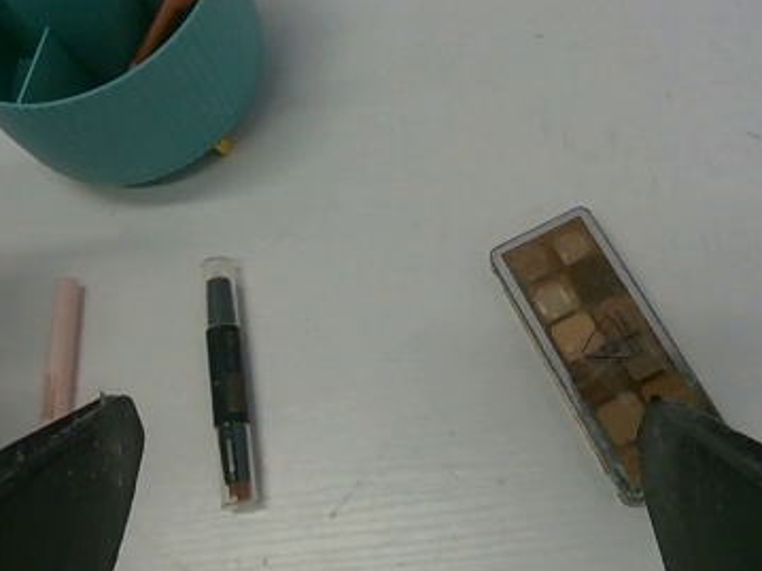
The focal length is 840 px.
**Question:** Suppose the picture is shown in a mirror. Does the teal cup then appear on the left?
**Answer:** no

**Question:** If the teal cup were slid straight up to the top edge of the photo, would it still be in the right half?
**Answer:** no

